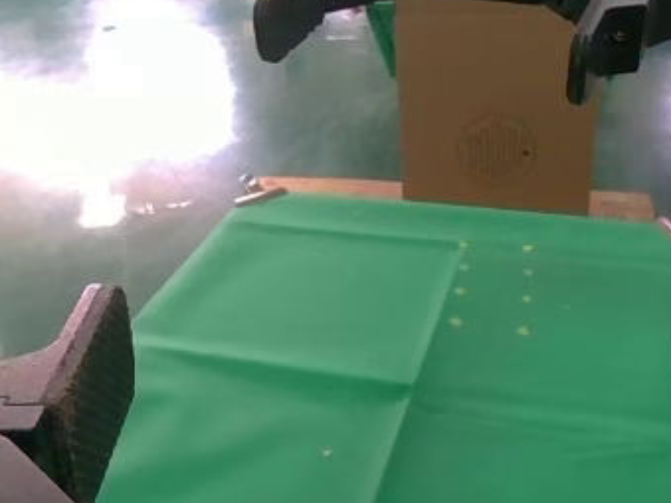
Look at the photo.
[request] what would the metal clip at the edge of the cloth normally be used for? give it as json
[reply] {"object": "metal clip", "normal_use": "holding sheets or fabric firmly in place"}
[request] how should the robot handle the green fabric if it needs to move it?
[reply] release whatever is holding it down first, then pinch an edge gently and lift slowly so it doesn't snag or bunch up.
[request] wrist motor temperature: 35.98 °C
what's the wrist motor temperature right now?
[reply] the wrist motor is at 35.98 °C.
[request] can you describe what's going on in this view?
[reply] a green cloth with visible fold creases is spread over a work surface, with small pale yellow marks dotted on it. a brown cardboard piece with a round printed logo stands at the far edge, and dark gripper parts poke in from the left and top. the floor behind is shiny, with a very bright glare on the left.
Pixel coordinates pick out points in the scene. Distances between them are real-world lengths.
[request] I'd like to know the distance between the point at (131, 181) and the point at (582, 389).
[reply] 6.5 feet
